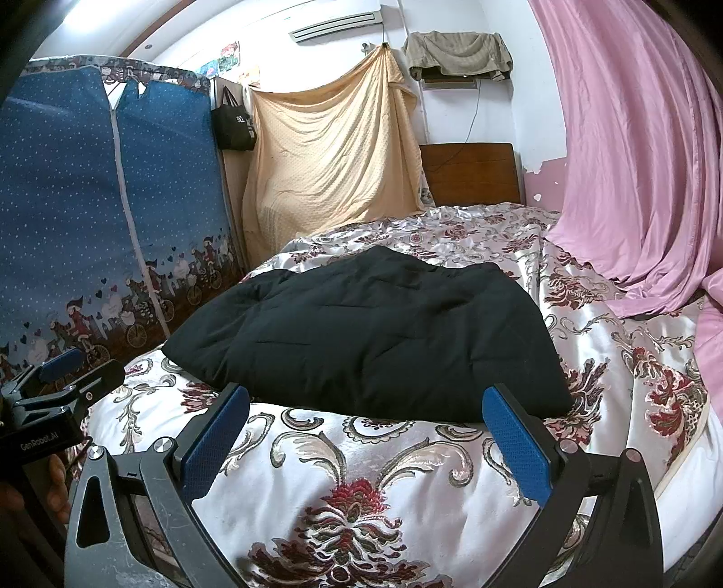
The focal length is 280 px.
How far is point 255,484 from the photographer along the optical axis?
6.56 inches

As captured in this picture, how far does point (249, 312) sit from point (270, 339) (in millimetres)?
108

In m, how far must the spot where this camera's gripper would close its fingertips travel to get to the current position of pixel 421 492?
0.099

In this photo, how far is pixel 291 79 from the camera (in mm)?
1564

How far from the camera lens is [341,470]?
0.565 feet

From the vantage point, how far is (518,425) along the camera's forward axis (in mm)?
77

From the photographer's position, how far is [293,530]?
0.141 m

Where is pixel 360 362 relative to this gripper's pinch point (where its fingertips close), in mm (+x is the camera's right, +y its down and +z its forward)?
(-3, 20, 141)

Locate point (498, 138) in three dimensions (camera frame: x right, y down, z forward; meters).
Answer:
(1.010, -1.241, 1.617)

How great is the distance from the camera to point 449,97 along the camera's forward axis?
157.9cm

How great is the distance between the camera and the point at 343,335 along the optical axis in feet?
0.949

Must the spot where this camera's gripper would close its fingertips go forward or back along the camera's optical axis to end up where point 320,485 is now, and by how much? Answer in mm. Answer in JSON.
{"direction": "forward", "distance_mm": 35}

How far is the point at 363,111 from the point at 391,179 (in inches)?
21.24

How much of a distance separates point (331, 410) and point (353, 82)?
215.6 cm

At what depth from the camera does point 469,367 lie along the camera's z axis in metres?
0.251

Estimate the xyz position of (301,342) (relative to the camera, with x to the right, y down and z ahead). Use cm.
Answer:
(-6.6, 4.0, 29.4)

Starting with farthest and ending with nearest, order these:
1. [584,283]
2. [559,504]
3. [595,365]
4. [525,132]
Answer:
[525,132]
[584,283]
[595,365]
[559,504]

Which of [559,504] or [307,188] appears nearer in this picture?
[559,504]

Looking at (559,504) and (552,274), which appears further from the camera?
(552,274)

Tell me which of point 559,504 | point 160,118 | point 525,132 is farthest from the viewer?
point 525,132

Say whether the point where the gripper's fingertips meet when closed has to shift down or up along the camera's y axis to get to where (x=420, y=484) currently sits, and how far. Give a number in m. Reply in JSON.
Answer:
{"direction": "down", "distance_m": 0.085}

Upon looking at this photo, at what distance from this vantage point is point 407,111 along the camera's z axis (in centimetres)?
164.8

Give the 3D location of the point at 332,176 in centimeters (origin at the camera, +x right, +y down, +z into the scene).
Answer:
(-18.2, -78.7, 156.7)

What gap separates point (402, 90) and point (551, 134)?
1.090 metres

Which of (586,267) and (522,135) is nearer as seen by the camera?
(586,267)

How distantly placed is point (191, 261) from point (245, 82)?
1.561m

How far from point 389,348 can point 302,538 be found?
19.0 cm
